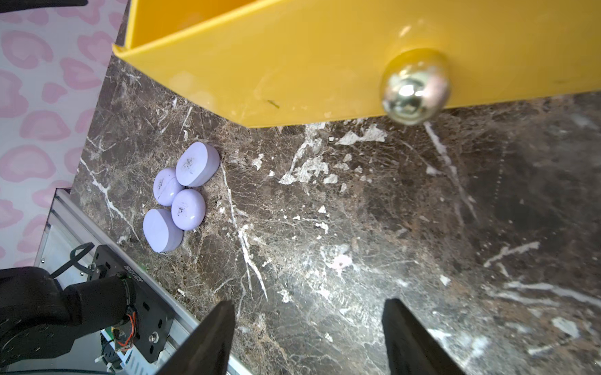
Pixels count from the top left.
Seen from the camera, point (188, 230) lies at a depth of 305 mm.
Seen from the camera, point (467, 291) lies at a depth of 178 mm.
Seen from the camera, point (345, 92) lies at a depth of 99 mm.
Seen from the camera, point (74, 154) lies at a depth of 497 mm.
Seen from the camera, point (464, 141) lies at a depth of 187 mm.
